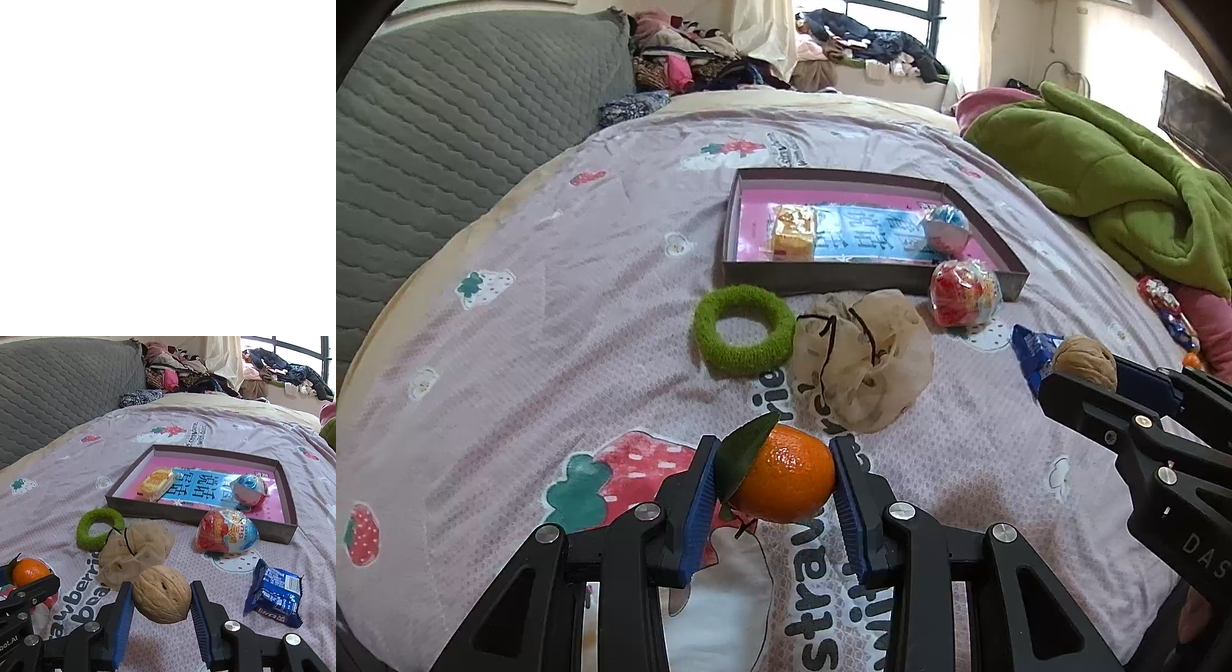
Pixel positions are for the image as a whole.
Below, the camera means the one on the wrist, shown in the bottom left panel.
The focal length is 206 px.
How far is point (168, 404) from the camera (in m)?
1.058
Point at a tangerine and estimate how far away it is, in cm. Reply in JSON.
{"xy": [29, 571], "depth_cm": 15.0}
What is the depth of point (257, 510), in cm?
31.3
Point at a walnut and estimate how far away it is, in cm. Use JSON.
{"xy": [162, 597], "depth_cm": 9.9}
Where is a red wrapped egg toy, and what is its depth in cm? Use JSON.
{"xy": [226, 531], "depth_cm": 22.6}
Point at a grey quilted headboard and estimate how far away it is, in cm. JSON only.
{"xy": [14, 397], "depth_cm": 51.2}
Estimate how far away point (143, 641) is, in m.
0.174
